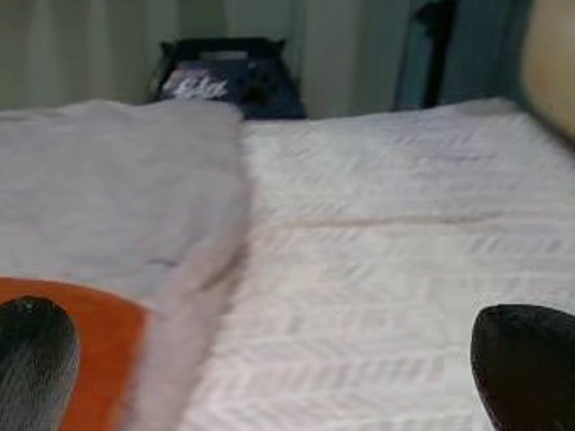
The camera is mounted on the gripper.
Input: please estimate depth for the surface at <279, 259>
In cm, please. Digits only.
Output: 71
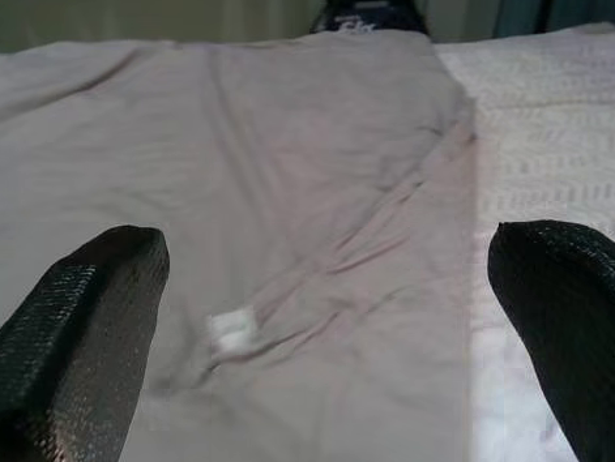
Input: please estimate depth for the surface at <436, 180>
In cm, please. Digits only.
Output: 62
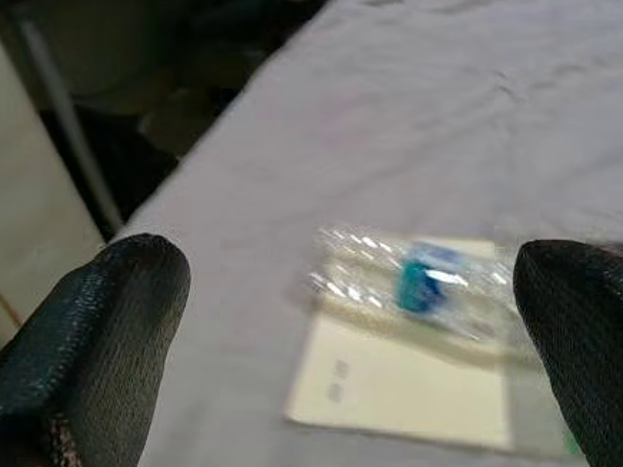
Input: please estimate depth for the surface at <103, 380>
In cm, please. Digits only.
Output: 7
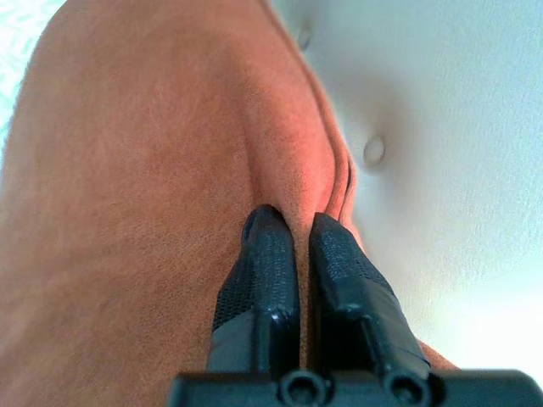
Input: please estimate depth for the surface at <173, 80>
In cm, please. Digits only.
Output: 13
